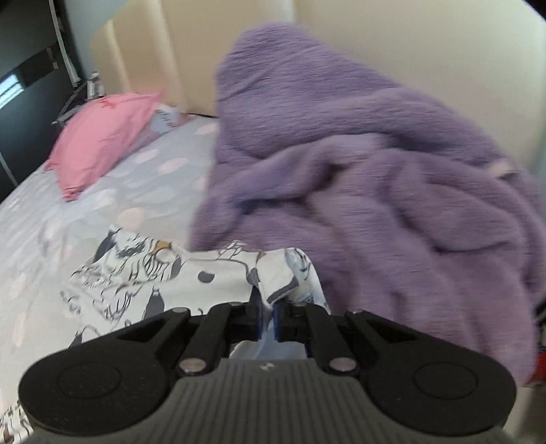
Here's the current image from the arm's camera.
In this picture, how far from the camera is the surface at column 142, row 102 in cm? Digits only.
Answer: 61.7
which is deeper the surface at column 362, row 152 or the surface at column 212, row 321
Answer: surface at column 362, row 152
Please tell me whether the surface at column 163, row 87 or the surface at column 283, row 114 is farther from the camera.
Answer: surface at column 163, row 87
